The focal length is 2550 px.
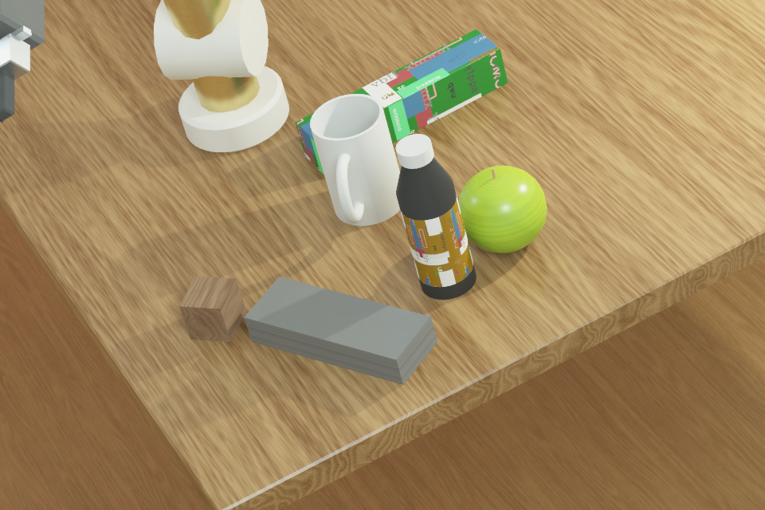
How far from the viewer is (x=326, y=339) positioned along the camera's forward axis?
2.143m

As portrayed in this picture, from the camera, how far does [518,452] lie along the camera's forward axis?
10.372 feet

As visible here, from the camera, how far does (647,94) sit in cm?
235.4

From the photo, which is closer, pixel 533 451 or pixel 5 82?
pixel 5 82

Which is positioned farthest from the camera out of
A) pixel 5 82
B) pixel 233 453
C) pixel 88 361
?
pixel 88 361

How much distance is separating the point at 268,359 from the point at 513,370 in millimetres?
216

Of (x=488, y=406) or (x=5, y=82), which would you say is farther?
(x=488, y=406)

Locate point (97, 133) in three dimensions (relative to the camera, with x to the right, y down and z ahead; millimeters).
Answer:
(-279, -119, 2494)

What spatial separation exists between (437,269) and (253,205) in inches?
9.89

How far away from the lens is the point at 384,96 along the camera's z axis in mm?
2367

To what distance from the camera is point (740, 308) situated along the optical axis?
3274mm

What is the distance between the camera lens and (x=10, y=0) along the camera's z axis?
194.8 cm

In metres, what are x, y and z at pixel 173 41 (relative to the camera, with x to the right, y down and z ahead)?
(-0.194, -0.199, 2.365)

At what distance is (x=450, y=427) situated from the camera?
10.567 feet

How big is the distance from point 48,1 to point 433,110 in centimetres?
52.6

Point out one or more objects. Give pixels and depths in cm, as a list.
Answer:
- bottle [433,221]: 213.9 cm
- block [213,308]: 219.0 cm

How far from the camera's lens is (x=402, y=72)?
239.0cm

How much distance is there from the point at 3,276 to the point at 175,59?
1.347 m
